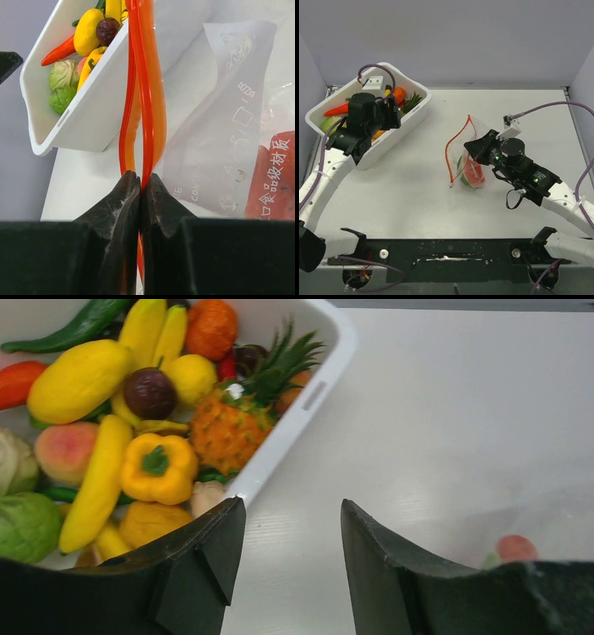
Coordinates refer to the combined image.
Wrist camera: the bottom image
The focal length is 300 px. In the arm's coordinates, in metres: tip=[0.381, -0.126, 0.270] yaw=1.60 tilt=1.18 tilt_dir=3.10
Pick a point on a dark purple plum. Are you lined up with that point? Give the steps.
Dark purple plum: at (149, 392)
Spot straight below the gripper: (265, 538)
Error right in the picture ≈ -0.134 m
Error up in the picture ≈ 0.143 m
Picture right, in the arm's axes = (cos(yaw), sin(yaw)) = (cos(1.60), sin(1.60)) = (-0.029, 1.000)
Picture up, in the arm's axes = (-sin(yaw), cos(yaw)) = (-1.000, -0.029)
Move = error right * picture right + error up * picture up = -0.134 * (-0.029, 1.000) + 0.143 * (-1.000, -0.029) = (-0.139, -0.138) m
New position = tip + move = (0.381, -0.126) + (-0.139, -0.138) = (0.242, -0.264) m
Length of the move = sqrt((-0.139)^2 + (-0.138)^2) = 0.196 m
Lined up (within 0.02 m)? 0.196 >= 0.02, so no
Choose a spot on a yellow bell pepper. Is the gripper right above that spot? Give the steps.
Yellow bell pepper: at (158, 467)
Spot straight below the gripper: (265, 538)
Error right in the picture ≈ -0.114 m
Error up in the picture ≈ 0.061 m
Picture right, in the arm's axes = (cos(yaw), sin(yaw)) = (cos(1.60), sin(1.60)) = (-0.029, 1.000)
Picture up, in the arm's axes = (-sin(yaw), cos(yaw)) = (-1.000, -0.029)
Move = error right * picture right + error up * picture up = -0.114 * (-0.029, 1.000) + 0.061 * (-1.000, -0.029) = (-0.058, -0.116) m
New position = tip + move = (0.381, -0.126) + (-0.058, -0.116) = (0.323, -0.242) m
Length of the move = sqrt((-0.058)^2 + (-0.116)^2) = 0.130 m
Lined up (within 0.02 m)? 0.130 >= 0.02, so no
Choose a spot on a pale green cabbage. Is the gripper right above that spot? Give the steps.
Pale green cabbage: at (23, 526)
Spot straight below the gripper: (265, 538)
Error right in the picture ≈ -0.224 m
Error up in the picture ≈ 0.001 m
Picture right, in the arm's axes = (cos(yaw), sin(yaw)) = (cos(1.60), sin(1.60)) = (-0.029, 1.000)
Picture up, in the arm's axes = (-sin(yaw), cos(yaw)) = (-1.000, -0.029)
Move = error right * picture right + error up * picture up = -0.224 * (-0.029, 1.000) + 0.001 * (-1.000, -0.029) = (0.005, -0.224) m
New position = tip + move = (0.381, -0.126) + (0.005, -0.224) = (0.386, -0.350) m
Length of the move = sqrt(0.005^2 + (-0.224)^2) = 0.224 m
Lined up (within 0.02 m)? 0.224 >= 0.02, so no
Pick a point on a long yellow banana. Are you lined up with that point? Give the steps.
Long yellow banana: at (98, 485)
Spot straight below the gripper: (265, 538)
Error right in the picture ≈ -0.173 m
Error up in the picture ≈ 0.044 m
Picture right, in the arm's axes = (cos(yaw), sin(yaw)) = (cos(1.60), sin(1.60)) = (-0.029, 1.000)
Picture up, in the arm's axes = (-sin(yaw), cos(yaw)) = (-1.000, -0.029)
Move = error right * picture right + error up * picture up = -0.173 * (-0.029, 1.000) + 0.044 * (-1.000, -0.029) = (-0.039, -0.174) m
New position = tip + move = (0.381, -0.126) + (-0.039, -0.174) = (0.342, -0.300) m
Length of the move = sqrt((-0.039)^2 + (-0.174)^2) = 0.178 m
Lined up (within 0.02 m)? 0.178 >= 0.02, so no
